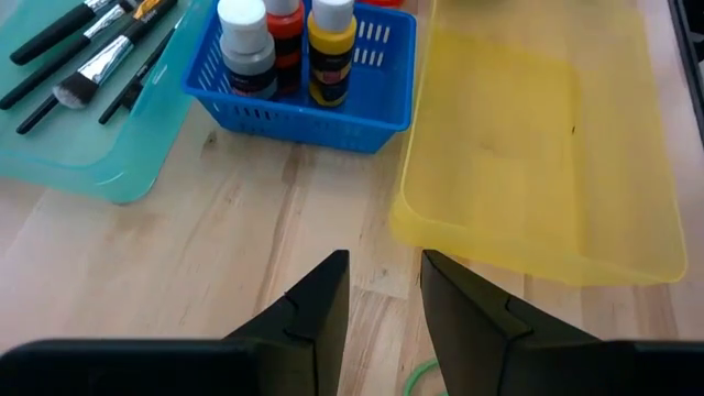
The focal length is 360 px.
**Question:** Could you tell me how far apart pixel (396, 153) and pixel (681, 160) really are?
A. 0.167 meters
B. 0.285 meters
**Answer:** B

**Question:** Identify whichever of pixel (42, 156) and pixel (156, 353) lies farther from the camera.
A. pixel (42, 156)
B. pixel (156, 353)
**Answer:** A

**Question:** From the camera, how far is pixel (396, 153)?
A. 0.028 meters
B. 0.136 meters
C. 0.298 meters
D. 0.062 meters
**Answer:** C

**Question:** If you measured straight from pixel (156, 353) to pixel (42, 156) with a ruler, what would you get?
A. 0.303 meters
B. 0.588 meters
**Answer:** A

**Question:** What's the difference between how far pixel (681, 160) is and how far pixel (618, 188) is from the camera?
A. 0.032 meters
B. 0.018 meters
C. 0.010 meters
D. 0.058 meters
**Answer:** D

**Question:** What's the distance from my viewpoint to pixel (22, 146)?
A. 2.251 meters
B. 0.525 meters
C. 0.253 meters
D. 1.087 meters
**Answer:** C

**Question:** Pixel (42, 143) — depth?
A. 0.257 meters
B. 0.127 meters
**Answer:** A

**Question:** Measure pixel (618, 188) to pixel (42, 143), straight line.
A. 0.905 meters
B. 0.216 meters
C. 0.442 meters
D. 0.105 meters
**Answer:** C

